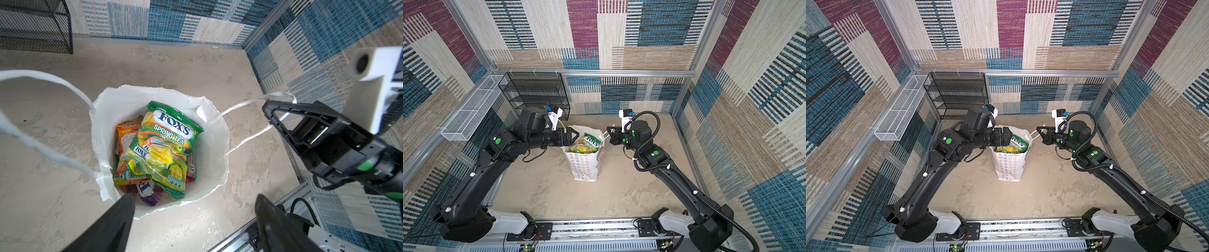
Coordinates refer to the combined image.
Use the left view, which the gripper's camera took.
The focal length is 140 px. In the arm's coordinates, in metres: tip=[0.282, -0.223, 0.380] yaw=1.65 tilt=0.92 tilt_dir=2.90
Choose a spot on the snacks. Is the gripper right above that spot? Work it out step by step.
Snacks: pixel (166, 141)
Going straight down, the gripper lands at: (151, 191)
Gap right in the image ≈ 0.016 m
Gap up in the image ≈ 0.086 m
Image right, in the arm's axes = (cos(yaw), sin(yaw)) = (cos(1.65), sin(1.65)) = (-0.079, 0.997)
Image up, in the arm's axes = (-sin(yaw), cos(yaw)) = (-0.997, -0.079)
Move = gap right * image right + gap up * image up = 0.016 * (-0.079, 0.997) + 0.086 * (-0.997, -0.079) = (-0.087, 0.009) m
New position = tip + move = (0.282, -0.223) + (-0.087, 0.009) = (0.195, -0.214) m
Length of the move = sqrt((-0.087)^2 + 0.009^2) = 0.087 m
Lined up (within 0.02 m)? 0.087 >= 0.02, so no
